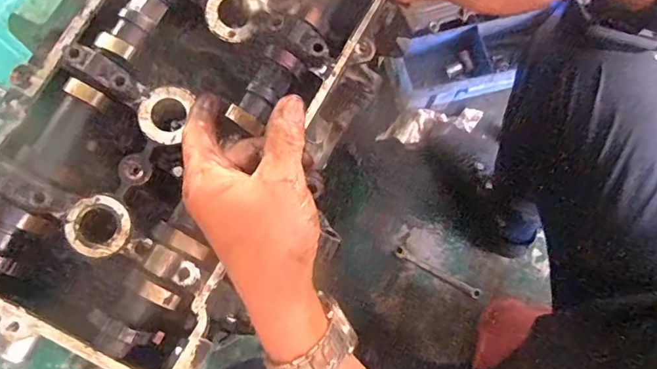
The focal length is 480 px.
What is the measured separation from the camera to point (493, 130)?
0.888m

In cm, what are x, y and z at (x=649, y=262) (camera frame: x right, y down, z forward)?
(33.5, 8.2, 50.9)

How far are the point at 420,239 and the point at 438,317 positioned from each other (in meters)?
0.134

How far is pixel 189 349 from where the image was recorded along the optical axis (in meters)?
0.315

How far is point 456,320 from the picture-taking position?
0.796m

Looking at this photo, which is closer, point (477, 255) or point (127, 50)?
point (127, 50)

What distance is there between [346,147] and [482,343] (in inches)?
15.71

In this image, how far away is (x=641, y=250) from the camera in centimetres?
51.5

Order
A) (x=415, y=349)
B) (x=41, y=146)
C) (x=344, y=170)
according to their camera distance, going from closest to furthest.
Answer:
(x=41, y=146) < (x=415, y=349) < (x=344, y=170)

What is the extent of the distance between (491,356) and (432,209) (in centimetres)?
25.9

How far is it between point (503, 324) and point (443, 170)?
27.8 centimetres

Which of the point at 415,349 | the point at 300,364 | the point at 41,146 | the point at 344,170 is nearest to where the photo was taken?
the point at 300,364

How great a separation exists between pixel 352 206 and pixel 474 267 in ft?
0.763

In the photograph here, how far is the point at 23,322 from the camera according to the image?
0.984ft

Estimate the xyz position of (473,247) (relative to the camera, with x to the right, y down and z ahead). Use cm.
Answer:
(25.2, 11.0, 83.9)

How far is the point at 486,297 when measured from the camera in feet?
2.637

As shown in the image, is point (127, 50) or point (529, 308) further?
point (529, 308)

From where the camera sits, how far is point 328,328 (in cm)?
27.5

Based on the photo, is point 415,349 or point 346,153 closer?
point 415,349

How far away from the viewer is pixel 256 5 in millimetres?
292

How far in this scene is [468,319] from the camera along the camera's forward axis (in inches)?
31.32

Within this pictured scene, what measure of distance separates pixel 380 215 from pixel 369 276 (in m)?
0.108

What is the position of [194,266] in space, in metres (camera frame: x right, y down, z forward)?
(-0.091, 0.056, 0.323)
